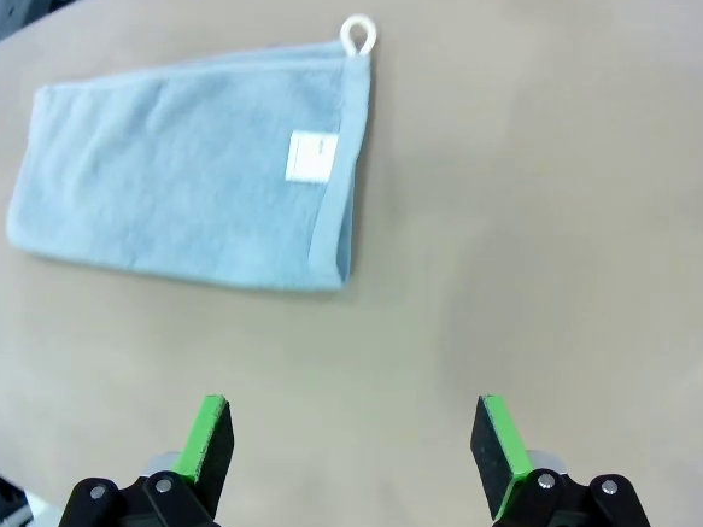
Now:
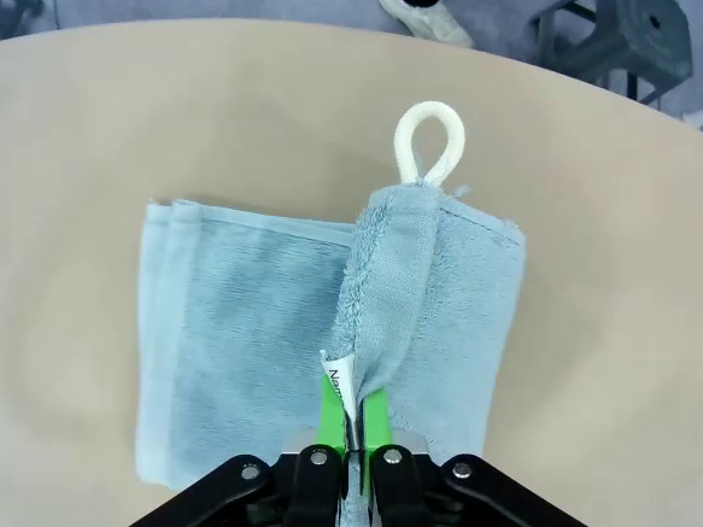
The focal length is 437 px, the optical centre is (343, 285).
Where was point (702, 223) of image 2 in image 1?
[584, 21]
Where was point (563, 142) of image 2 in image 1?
out of view
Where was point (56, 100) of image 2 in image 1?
[60, 50]
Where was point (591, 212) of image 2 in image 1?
[414, 24]
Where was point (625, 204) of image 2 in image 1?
[457, 11]
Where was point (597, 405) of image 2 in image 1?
[458, 211]
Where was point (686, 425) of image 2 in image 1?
[623, 261]
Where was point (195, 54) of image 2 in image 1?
[129, 2]
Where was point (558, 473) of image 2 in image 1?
[425, 290]
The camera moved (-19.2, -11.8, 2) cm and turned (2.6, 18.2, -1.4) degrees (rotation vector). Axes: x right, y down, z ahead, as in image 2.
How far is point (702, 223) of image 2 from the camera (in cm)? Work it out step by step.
Same point in image 1: (584, 21)
Lens distortion: too large to triangulate
Estimated depth: about 25.6 cm
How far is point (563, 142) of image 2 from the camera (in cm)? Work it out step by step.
Same point in image 1: out of view, so can't triangulate
Estimated depth: about 24.2 cm
